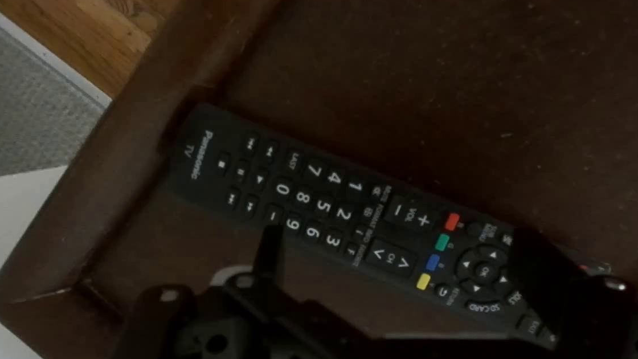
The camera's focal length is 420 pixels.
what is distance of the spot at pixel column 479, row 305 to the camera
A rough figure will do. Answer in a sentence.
Seen from the camera, the spot at pixel column 479, row 305 lies at a depth of 0.20 metres.

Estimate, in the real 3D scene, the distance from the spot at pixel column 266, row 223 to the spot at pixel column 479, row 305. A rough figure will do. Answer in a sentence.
Measured point to point, the spot at pixel column 266, row 223 and the spot at pixel column 479, row 305 are 0.11 metres apart.

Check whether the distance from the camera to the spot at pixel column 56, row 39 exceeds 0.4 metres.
Yes

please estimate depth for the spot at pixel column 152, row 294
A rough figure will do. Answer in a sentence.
The distance between the lens and the spot at pixel column 152, row 294 is 0.11 metres.

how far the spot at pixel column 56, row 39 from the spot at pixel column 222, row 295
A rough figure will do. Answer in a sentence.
Going straight from the spot at pixel column 56, row 39 to the spot at pixel column 222, row 295 covers 1.07 metres.

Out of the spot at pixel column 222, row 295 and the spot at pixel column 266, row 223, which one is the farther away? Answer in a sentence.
Measured from the camera, the farther of the spot at pixel column 222, row 295 and the spot at pixel column 266, row 223 is the spot at pixel column 266, row 223.

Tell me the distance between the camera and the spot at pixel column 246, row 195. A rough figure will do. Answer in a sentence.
The estimated depth of the spot at pixel column 246, row 195 from the camera is 0.20 metres.

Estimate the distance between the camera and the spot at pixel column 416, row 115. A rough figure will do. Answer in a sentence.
The estimated depth of the spot at pixel column 416, row 115 from the camera is 0.21 metres.

